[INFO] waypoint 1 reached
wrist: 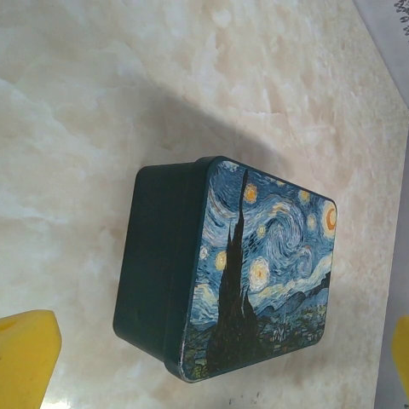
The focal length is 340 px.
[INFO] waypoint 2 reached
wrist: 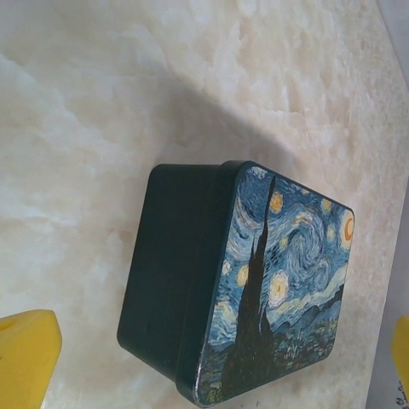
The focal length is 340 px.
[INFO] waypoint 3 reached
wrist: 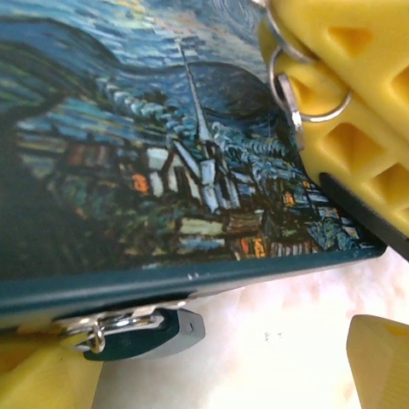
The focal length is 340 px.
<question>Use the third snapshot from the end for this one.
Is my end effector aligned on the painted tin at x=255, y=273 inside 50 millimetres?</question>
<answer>no</answer>
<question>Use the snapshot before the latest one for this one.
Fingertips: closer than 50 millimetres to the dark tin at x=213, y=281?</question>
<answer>no</answer>
